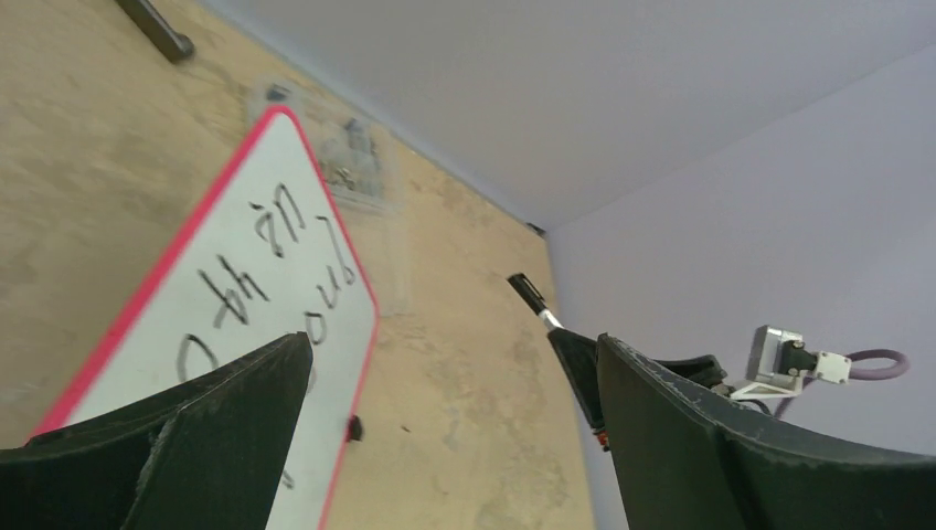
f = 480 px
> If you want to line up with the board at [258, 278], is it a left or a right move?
left
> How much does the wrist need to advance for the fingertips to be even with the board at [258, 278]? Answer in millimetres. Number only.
127
